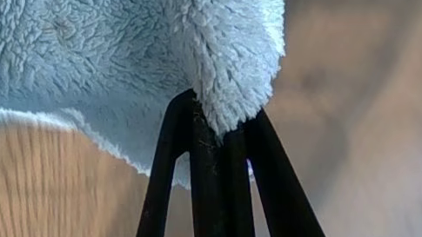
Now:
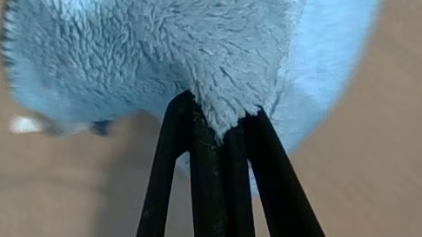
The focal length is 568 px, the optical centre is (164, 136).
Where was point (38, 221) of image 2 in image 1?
out of view
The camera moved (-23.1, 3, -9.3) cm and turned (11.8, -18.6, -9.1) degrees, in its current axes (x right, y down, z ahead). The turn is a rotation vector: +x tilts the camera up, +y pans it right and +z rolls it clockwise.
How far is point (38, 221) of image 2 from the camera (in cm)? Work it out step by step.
Match in image 1: out of view, so can't triangulate
Depth: about 38.8 cm
